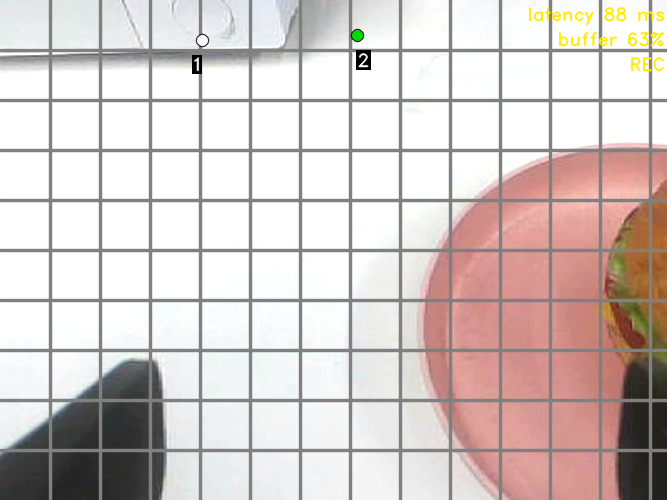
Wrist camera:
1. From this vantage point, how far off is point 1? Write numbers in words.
fifty-three centimetres
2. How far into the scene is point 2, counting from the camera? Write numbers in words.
fifty-five centimetres
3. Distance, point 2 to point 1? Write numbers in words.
ten centimetres
